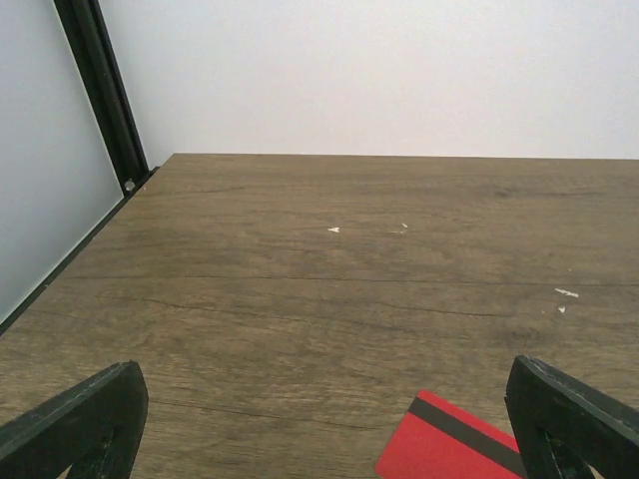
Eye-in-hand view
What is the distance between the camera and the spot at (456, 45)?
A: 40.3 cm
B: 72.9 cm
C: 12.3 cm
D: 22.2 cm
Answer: A
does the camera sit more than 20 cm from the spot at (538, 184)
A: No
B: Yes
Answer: B
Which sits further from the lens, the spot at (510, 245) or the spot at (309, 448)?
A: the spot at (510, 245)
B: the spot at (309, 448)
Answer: A
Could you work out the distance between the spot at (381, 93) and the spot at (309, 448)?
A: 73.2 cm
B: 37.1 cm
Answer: B
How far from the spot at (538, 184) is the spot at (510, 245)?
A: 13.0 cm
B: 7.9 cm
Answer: A
